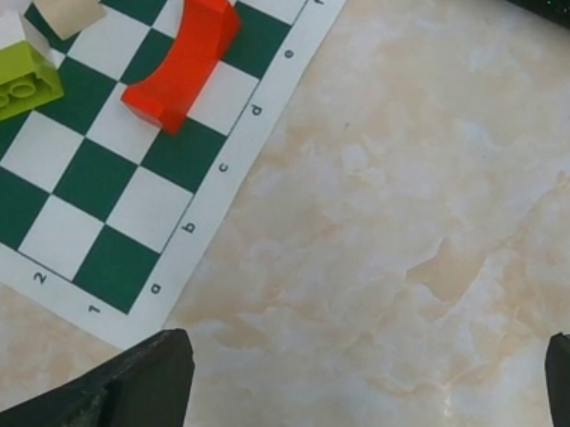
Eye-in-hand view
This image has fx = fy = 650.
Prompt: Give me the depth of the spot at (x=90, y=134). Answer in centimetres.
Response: 38.5 cm

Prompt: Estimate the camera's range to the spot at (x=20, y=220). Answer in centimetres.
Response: 38.0 cm

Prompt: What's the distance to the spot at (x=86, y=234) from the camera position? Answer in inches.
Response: 14.6 in

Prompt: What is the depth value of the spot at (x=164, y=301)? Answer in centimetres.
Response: 35.3 cm

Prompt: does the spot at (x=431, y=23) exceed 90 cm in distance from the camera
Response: no

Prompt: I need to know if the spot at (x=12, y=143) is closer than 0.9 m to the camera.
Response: yes

